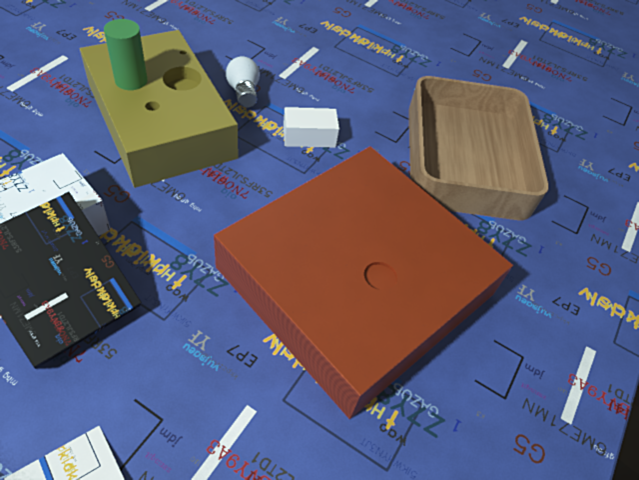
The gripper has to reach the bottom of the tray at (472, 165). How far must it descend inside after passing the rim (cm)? 2.7
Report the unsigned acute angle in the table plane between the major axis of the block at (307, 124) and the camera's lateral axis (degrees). 5
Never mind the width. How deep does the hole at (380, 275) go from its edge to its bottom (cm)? 0.3
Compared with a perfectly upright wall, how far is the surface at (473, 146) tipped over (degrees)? 90
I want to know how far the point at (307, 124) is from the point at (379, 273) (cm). 15.9
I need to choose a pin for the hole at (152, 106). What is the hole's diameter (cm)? 1.1
